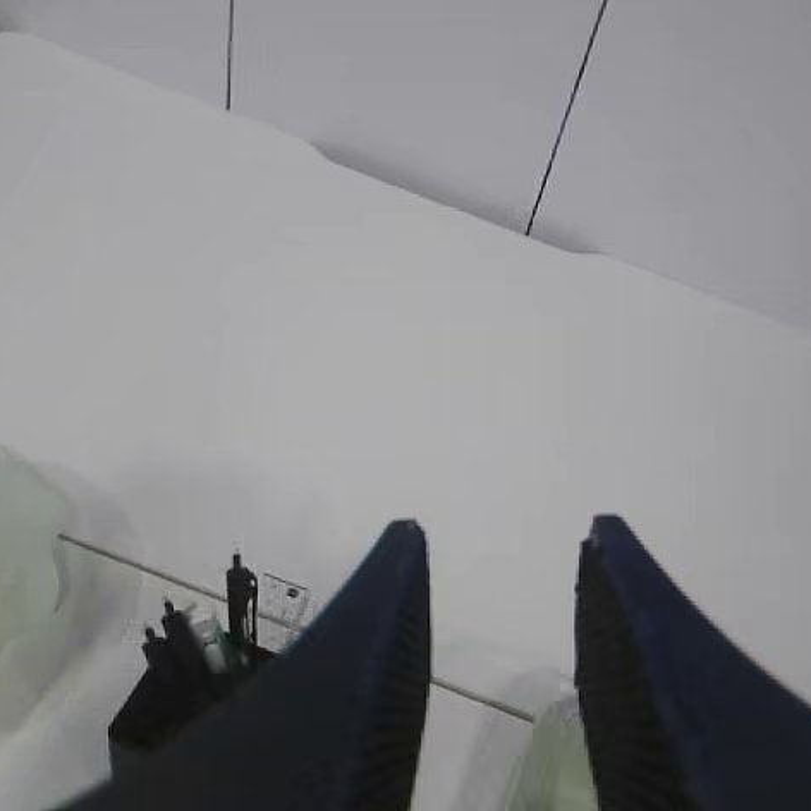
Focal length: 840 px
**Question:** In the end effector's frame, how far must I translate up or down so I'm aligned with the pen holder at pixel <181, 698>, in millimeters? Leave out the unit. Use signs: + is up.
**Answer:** -281

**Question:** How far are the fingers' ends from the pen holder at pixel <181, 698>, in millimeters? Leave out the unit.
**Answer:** 412

